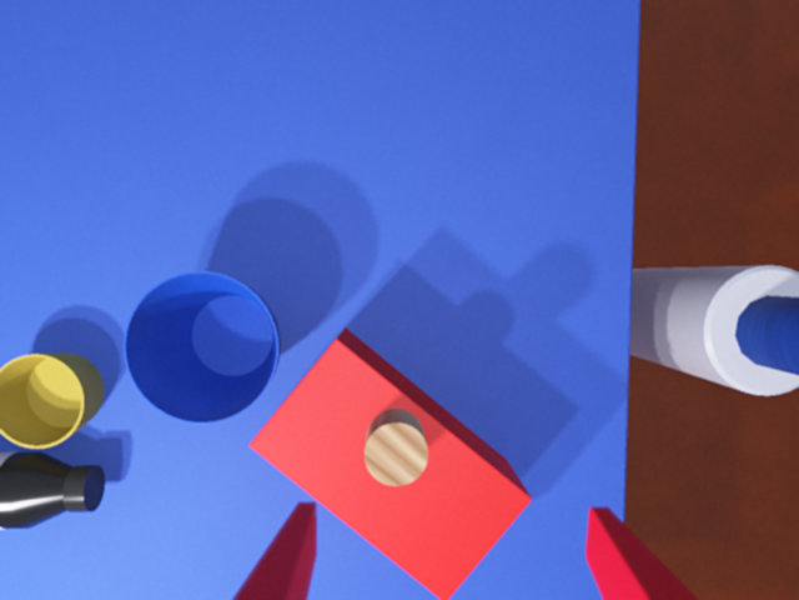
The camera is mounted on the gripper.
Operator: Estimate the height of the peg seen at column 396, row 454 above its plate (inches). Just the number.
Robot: 1.3
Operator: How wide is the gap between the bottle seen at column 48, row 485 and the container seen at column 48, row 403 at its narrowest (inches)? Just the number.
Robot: 0.3
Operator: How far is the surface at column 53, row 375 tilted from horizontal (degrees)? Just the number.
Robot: 0
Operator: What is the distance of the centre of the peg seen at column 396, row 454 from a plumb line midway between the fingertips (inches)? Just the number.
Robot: 1.8
